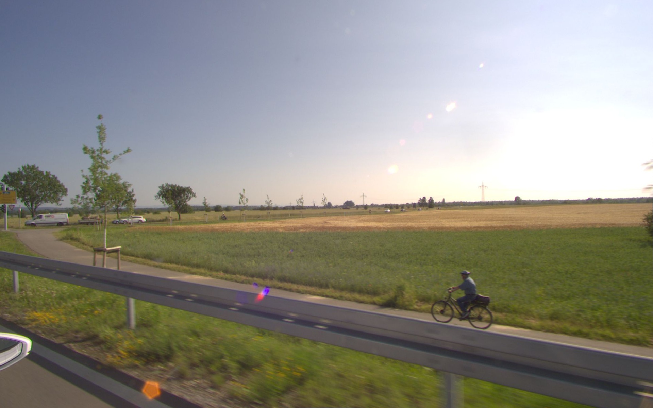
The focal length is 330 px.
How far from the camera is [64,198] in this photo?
70273 millimetres

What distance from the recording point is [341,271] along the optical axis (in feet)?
55.6

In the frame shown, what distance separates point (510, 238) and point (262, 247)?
24.6 metres

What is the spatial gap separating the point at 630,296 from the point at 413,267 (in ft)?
29.0

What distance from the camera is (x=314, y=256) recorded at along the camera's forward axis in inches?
892

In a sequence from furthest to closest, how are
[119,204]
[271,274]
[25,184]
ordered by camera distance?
[25,184] > [271,274] > [119,204]

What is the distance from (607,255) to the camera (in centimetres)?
2191

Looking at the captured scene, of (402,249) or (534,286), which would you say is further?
(402,249)

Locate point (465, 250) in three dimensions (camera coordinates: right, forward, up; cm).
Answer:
(973, 2346, -273)

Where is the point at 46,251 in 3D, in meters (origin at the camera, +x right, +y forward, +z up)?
(-22.57, 26.91, -3.22)

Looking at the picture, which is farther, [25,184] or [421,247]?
[25,184]

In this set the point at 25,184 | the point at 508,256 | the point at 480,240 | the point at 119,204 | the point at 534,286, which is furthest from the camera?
the point at 25,184

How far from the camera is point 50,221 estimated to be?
58629 millimetres

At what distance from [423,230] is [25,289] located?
133 ft

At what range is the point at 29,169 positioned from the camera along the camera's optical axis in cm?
6665

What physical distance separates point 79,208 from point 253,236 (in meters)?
25.5

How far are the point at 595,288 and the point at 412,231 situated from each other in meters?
26.9

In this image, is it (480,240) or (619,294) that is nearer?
(619,294)

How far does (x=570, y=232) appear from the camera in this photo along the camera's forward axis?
38249 mm

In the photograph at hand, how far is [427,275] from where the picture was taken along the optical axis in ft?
54.9

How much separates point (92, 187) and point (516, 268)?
66.6 ft

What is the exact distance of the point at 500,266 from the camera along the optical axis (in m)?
18.9

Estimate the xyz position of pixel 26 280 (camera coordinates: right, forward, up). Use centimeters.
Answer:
(-648, 719, -145)
